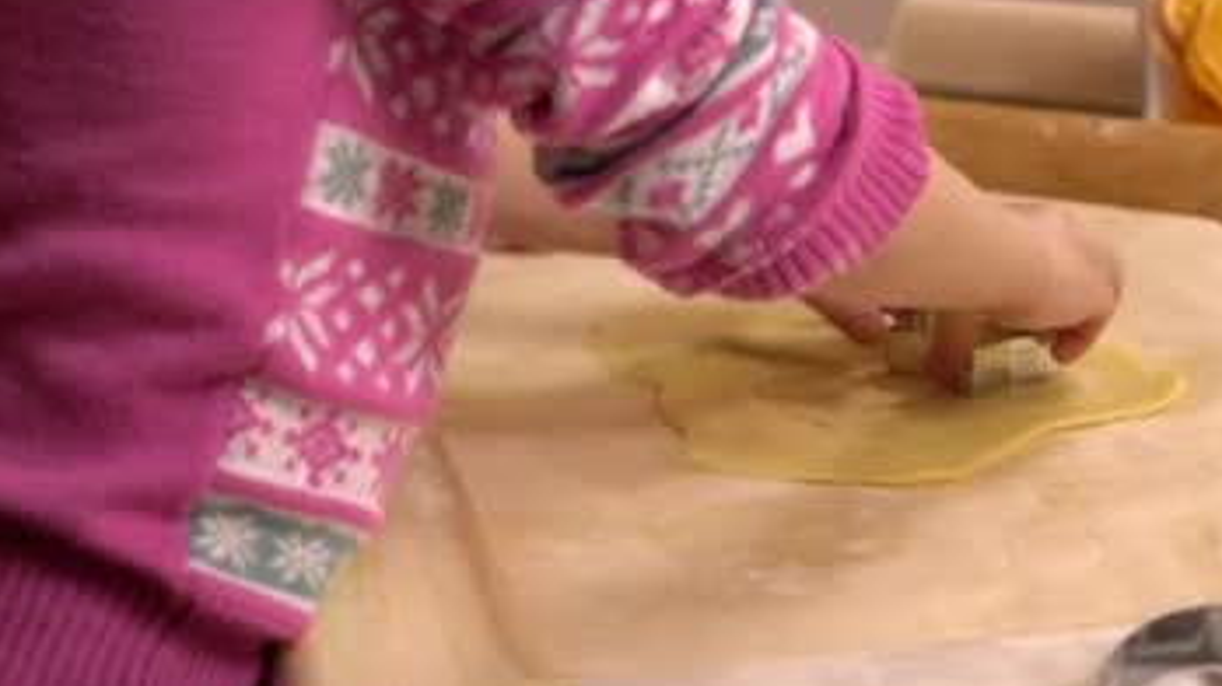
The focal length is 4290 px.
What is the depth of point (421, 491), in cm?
129.1
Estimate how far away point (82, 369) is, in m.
1.169
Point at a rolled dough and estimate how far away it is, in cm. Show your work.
Pixel: (849, 397)
Opposite edges: (603, 362), (1178, 397)
Span in the image = √((1178 − 603)² + (397 − 362)²) = 576 px
Actual span ≈ 18.2 cm
Distance from the camera = focal length × actual span / span in the image = 4290 × 18.2 / 576 = 135.6 cm
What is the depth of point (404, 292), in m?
1.213
